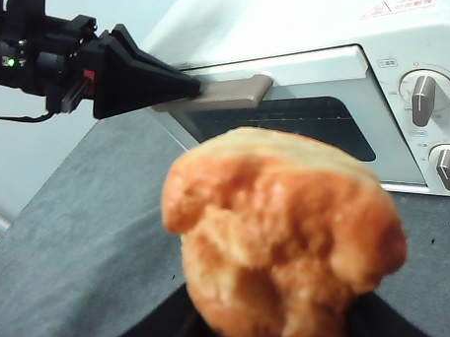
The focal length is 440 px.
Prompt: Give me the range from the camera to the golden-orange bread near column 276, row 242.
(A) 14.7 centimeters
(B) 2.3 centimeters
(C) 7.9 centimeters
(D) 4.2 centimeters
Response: C

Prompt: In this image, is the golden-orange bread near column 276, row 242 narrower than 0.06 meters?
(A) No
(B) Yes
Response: B

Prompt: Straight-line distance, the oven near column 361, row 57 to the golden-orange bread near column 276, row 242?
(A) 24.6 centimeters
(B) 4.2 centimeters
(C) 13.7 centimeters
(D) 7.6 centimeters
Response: A

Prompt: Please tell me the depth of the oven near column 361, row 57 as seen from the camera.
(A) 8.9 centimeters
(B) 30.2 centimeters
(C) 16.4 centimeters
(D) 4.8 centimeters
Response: B

